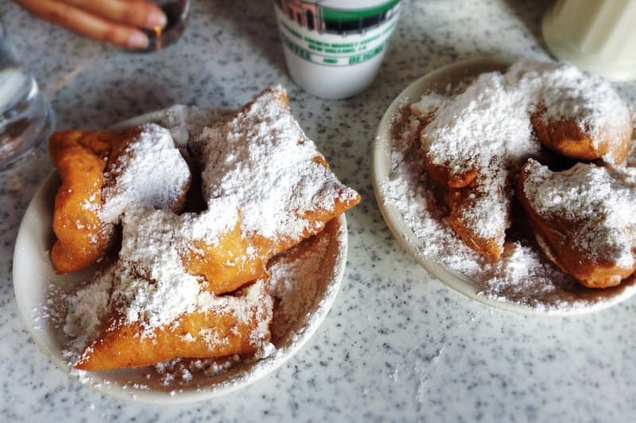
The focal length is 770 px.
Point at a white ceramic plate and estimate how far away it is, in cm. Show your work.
Position in the image: (145, 380)
Endpoints: (16, 292), (319, 323)
Size in pixels = sqrt((319 - 16)^2 + (323 - 292)^2) = 305 px
True size: about 15.0 cm
Distance from the camera = focal length * true size / size in pixels = 770 * 15.0 / 305 = 37.9 cm
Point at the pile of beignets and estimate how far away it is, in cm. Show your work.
Position in the image: (188, 229)
Endpoints: (68, 322), (312, 141)
Size in pixels = sqrt((312 - 68)^2 + (322 - 141)^2) = 304 px
True size: about 15.1 cm
Distance from the camera = focal length * true size / size in pixels = 770 * 15.1 / 304 = 38.2 cm
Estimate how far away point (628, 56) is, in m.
0.485
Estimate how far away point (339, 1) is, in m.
0.407
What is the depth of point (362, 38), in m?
0.438
